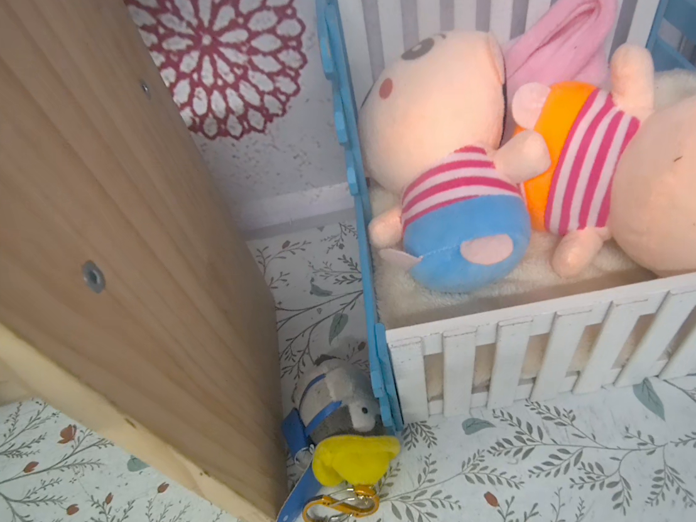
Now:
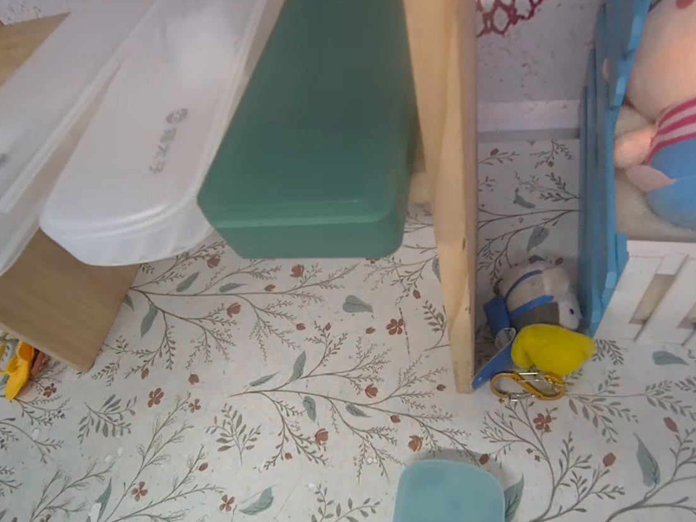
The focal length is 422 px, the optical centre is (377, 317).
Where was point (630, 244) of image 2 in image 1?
[389, 334]
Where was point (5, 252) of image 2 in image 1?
out of view
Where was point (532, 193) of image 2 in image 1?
[327, 279]
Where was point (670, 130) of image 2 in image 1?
[408, 208]
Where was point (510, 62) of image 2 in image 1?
[279, 157]
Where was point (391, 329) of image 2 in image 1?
hidden
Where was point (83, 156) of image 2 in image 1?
out of view
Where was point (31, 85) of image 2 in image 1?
out of view
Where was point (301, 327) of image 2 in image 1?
[73, 510]
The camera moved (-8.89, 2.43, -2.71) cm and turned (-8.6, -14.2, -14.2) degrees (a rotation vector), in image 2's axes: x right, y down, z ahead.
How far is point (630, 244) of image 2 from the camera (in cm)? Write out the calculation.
In image 1: (389, 334)
Lens distortion: small
With the camera's turn undone = (389, 334) rotated by (8.6, 14.2, 14.2) degrees = (499, 286)
Shift in x = 499 - 630 = -131 px
Pixels from centre = 499 - 377 = 122 px
Depth = (focal length * move right - pixels from centre * move ahead) / shift = (422 * (-8.89) - 122 * (-2.71)) / (-131) = (-3751.58 - (-330.62)) / (-131) = -3420.96 / (-131) = 26.1 cm
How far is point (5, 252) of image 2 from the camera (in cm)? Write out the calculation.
In image 1: out of view, so can't triangulate
Depth ~ 19.0 cm
